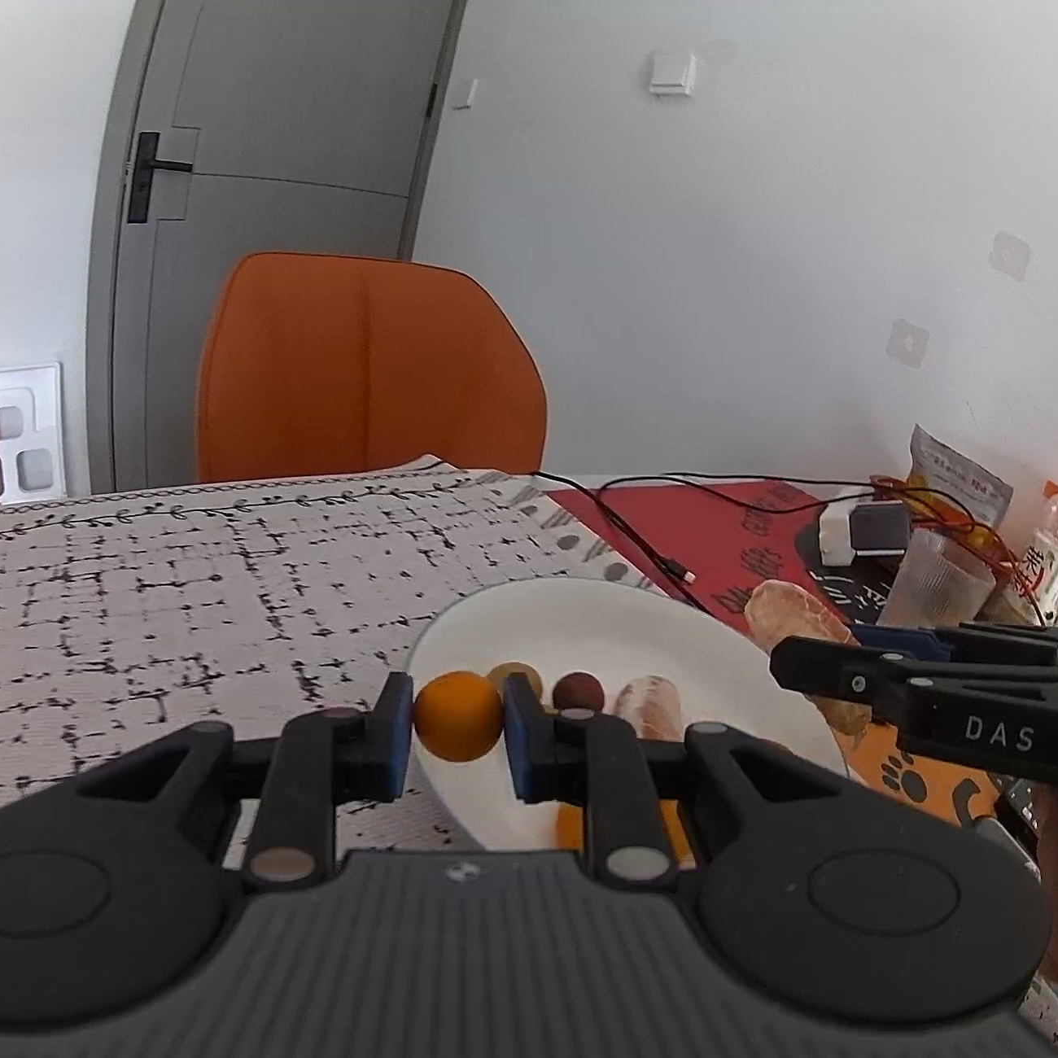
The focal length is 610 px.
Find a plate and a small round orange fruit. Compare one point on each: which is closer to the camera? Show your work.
Plate: at (559, 626), depth ≈ 30.7 cm
Small round orange fruit: at (456, 710), depth ≈ 13.1 cm
Depths: 13.1 < 30.7
Closer to the camera: small round orange fruit
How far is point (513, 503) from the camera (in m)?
0.483
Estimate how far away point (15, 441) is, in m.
1.216
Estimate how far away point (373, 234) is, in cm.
150.7
